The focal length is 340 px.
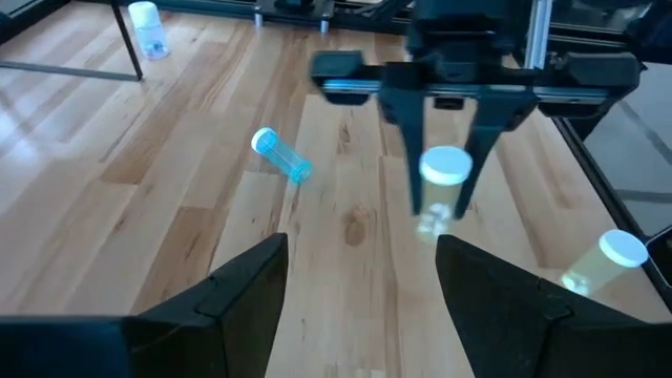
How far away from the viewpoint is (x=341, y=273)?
0.873 feet

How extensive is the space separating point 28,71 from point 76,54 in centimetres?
5.9

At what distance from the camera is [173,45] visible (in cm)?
48.1

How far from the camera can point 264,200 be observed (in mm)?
308

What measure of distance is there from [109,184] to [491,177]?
36.9cm

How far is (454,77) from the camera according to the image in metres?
0.201

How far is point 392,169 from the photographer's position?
348mm

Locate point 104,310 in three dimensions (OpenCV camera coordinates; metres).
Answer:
(-0.161, 0.082, 0.232)

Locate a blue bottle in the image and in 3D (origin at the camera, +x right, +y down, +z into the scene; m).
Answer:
(281, 156), at (-0.054, -0.033, 0.326)

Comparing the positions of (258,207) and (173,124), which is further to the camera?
(173,124)

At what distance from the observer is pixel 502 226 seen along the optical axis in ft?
1.016

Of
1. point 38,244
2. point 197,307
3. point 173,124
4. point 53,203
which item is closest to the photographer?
point 197,307

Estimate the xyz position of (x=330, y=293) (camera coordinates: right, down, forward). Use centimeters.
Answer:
(-0.6, 7.6, 25.4)

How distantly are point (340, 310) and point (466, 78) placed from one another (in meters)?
0.176

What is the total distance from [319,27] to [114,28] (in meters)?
0.309

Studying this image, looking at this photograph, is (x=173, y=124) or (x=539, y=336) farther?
(x=173, y=124)

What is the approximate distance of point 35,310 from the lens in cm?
22.8

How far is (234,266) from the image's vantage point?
0.261ft
